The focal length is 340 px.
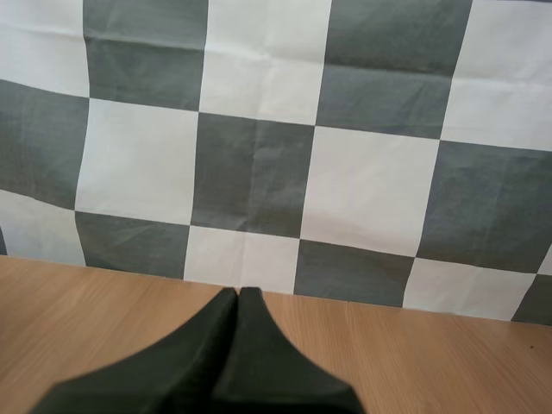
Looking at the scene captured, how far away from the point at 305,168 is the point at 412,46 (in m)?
0.20

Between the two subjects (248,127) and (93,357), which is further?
(248,127)

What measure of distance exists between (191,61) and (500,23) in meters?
0.37

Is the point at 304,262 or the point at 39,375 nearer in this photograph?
the point at 39,375

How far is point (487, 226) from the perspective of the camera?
427mm

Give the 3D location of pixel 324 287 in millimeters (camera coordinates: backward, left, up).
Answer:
(-475, -66, -110)

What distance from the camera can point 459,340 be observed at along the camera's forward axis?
16.56 inches

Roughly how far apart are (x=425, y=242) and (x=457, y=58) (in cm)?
23.1

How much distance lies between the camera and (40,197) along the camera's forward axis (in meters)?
0.47

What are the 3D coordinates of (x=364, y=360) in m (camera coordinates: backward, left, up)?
(-0.367, -0.095, -0.165)

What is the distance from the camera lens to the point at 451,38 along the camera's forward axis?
39.1 centimetres

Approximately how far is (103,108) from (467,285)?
55.4cm

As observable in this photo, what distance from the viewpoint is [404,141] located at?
424 millimetres

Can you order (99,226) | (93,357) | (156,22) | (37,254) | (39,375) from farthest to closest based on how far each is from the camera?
(37,254)
(99,226)
(156,22)
(93,357)
(39,375)

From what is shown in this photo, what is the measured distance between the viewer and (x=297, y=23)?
1.362ft

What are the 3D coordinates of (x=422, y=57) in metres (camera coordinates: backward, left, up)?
(-0.401, -0.174, 0.186)

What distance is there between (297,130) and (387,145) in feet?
0.38

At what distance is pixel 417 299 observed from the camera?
1.540 feet

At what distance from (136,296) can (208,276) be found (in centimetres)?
9.7

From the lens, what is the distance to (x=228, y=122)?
447 mm

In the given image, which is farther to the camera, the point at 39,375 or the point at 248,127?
the point at 248,127

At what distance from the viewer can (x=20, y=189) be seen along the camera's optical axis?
0.48m

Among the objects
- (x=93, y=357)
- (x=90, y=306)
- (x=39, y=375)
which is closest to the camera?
(x=39, y=375)
